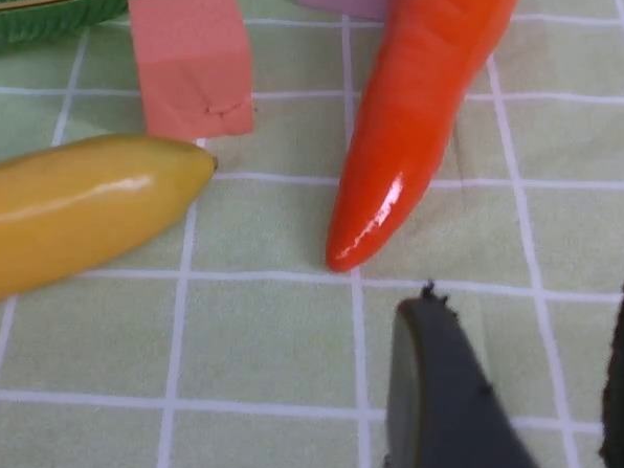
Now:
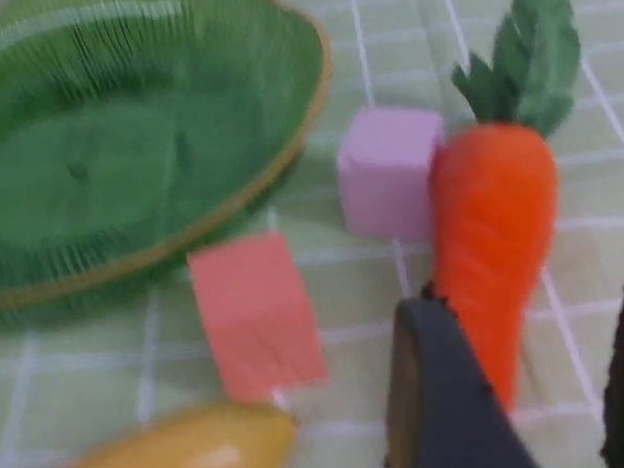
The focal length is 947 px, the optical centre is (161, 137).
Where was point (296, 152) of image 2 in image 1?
out of view
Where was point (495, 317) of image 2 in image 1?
[440, 85]
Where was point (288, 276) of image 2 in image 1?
[231, 20]
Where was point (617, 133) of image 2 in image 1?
out of view
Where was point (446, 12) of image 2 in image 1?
out of view
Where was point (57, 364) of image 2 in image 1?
out of view
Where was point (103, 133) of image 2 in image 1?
out of view
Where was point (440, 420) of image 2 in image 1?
on the gripper
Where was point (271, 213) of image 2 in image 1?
out of view
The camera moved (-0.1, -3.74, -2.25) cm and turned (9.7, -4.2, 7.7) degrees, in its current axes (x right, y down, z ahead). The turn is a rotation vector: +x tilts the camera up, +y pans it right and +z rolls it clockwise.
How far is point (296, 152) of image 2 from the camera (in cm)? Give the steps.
Same point in image 1: out of view, so can't triangulate
Depth ≈ 37.1 cm
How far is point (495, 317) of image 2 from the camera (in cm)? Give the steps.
Same point in image 1: (440, 85)
Lens distortion: small
Without the rotation = (440, 85) rotated by (-9.7, 4.2, -7.7) degrees = (519, 203)
Parallax in y = 203 − 317 = -114 px
Pixels from centre = 203 − 137 = 66 px
Depth = (focal length × move down − pixels from centre × move ahead) / parallax = (947 × (-3.74) − 66 × (-2.25)) / (-114) = (-3541.78 − (-148.5)) / (-114) = -3393.28 / (-114) = 29.8 cm
